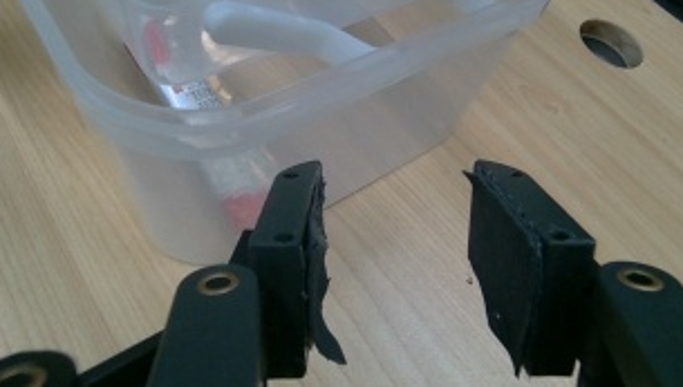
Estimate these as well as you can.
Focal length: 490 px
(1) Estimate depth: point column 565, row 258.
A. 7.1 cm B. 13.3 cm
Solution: A
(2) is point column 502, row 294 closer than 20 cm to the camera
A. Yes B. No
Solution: A
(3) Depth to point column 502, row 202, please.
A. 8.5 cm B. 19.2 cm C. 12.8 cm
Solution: A
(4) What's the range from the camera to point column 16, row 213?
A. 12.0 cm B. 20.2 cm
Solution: B
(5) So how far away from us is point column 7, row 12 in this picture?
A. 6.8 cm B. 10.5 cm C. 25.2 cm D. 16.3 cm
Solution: C
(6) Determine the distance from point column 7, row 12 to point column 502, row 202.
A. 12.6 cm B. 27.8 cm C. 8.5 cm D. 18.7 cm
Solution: B
